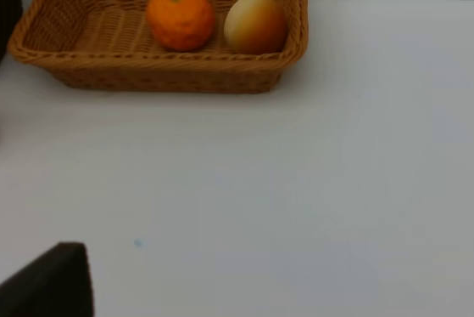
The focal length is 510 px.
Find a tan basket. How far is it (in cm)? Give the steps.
Position in the image: (158, 77)
Edge pixels: (19, 21), (308, 27)
Span in pixels = √((308 - 19)² + (27 - 21)²) = 289 px
True span ≈ 30.1 cm
Depth = focal length × true span / span in pixels = 510 × 30.1 / 289 = 53.1 cm
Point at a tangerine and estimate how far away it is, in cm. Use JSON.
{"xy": [181, 18], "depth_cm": 55.6}
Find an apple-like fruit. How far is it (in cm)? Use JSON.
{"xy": [255, 23], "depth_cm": 52.5}
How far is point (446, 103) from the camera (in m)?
0.55
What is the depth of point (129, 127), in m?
0.53
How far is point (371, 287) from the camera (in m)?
0.40
